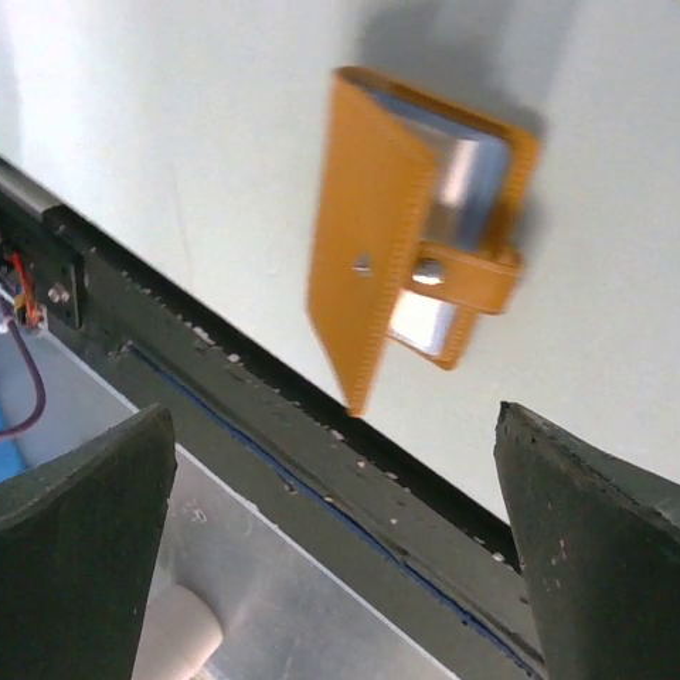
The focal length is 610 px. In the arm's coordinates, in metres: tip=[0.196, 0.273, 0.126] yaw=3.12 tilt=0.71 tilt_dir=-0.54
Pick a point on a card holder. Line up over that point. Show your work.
Card holder: at (391, 269)
Spot straight below the gripper: (495, 279)
Offset right in the picture ≈ -0.018 m
Offset up in the picture ≈ 0.013 m
Picture right, in the arm's axes = (cos(yaw), sin(yaw)) = (cos(3.12), sin(3.12)) = (-1.000, 0.022)
Picture up, in the arm's axes = (-sin(yaw), cos(yaw)) = (-0.022, -1.000)
Move = offset right × picture right + offset up × picture up = -0.018 × (-1.000, 0.022) + 0.013 × (-0.022, -1.000) = (0.018, -0.013) m
Goal = tip + move = (0.196, 0.273) + (0.018, -0.013) = (0.214, 0.260) m
Length of the move = √(0.018² + (-0.013)²) = 0.022 m
Lined up before the move (within 0.02 m)? 0.022 ≥ 0.02, so no
